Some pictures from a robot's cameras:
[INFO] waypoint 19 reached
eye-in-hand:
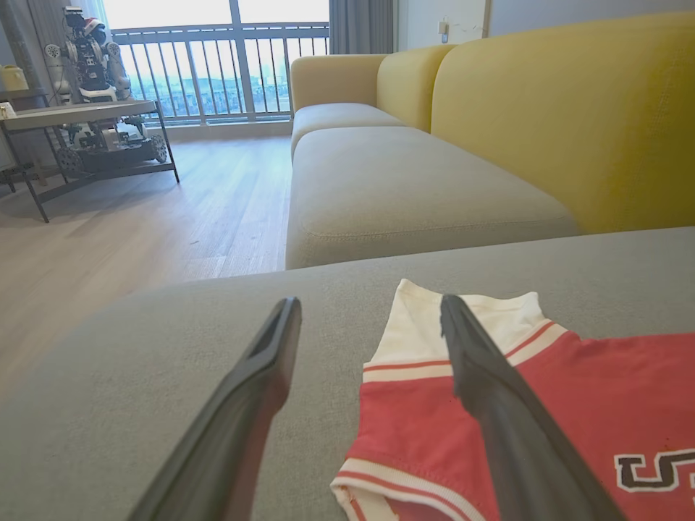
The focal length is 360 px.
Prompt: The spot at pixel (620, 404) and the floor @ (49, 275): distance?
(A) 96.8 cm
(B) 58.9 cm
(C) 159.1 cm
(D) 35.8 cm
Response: C

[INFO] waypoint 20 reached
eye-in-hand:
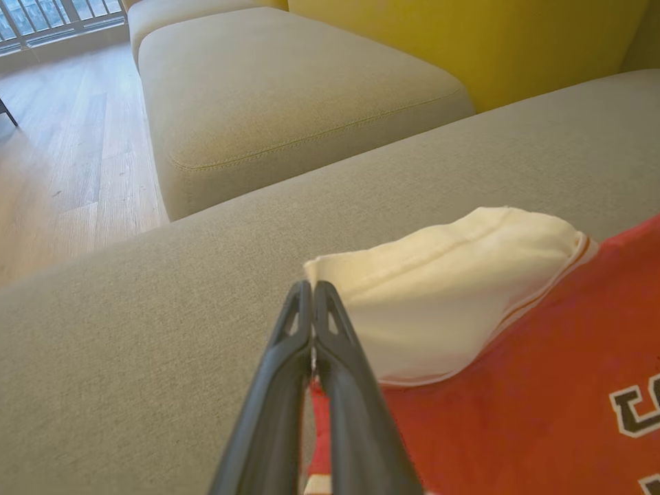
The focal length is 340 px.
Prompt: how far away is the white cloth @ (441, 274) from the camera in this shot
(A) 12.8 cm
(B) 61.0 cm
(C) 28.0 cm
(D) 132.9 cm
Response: A

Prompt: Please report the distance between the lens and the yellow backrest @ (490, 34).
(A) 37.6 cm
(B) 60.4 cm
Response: B

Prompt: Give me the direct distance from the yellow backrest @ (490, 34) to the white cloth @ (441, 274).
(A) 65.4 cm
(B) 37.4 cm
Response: A

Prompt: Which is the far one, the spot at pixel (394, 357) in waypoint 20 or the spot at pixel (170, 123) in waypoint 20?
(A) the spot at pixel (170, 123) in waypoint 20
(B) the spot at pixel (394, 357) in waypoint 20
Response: A

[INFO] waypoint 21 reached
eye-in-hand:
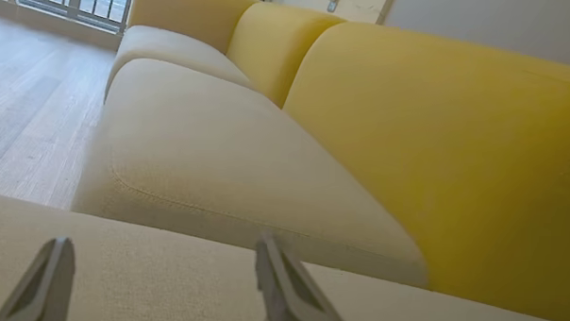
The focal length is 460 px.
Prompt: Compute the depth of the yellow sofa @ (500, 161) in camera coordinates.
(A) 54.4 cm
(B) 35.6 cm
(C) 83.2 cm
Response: C

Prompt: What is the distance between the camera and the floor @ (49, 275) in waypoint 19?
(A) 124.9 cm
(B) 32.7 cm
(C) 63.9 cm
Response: A

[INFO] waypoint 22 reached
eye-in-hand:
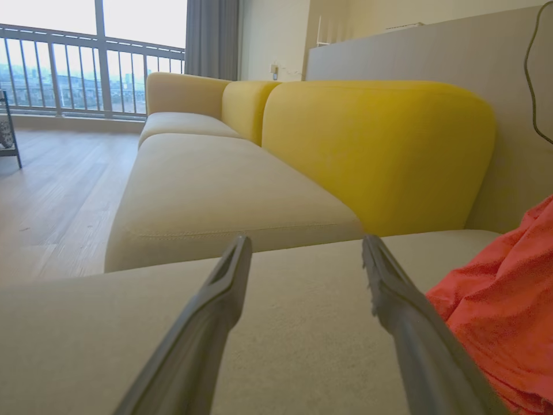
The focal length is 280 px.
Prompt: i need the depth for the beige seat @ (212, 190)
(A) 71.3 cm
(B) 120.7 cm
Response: A

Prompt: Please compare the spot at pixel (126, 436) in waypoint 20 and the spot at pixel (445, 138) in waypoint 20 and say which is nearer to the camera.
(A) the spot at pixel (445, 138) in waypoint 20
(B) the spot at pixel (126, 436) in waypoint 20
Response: B

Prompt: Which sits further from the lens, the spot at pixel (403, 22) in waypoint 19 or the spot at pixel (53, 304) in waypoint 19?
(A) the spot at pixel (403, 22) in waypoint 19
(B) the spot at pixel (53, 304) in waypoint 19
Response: A

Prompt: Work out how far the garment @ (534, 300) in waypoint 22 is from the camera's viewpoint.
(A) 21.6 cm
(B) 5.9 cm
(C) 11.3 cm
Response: A

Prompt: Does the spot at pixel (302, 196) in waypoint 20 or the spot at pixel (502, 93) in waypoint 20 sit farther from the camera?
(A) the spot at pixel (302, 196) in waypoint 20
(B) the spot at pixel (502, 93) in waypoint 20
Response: B

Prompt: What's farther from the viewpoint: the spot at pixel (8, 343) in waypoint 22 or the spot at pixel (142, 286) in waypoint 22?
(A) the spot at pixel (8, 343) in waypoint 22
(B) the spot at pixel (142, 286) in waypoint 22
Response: B

